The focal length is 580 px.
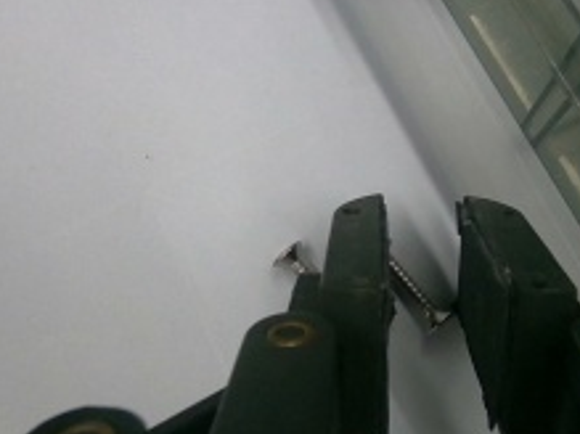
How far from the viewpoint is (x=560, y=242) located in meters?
0.11

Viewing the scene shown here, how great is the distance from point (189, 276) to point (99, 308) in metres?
0.02

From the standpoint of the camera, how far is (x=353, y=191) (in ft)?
0.39

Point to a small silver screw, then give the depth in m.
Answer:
(419, 295), 0.110 m

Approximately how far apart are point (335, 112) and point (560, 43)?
0.05m

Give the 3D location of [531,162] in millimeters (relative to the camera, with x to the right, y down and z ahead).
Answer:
(49, -11, 112)

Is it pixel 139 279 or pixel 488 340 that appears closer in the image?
pixel 488 340

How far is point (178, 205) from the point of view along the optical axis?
0.12 meters

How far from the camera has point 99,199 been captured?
125 millimetres

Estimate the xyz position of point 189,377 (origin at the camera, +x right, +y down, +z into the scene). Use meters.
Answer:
(-0.019, 0.031, 0.115)

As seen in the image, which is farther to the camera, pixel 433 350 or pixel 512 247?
pixel 433 350

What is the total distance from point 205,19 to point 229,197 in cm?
4.1

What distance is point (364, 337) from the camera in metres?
0.07

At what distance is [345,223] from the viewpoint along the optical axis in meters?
0.09

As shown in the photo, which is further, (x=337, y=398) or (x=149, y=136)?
(x=149, y=136)

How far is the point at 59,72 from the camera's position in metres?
0.13

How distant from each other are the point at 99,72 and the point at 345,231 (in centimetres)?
7.5

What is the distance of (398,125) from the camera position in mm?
118
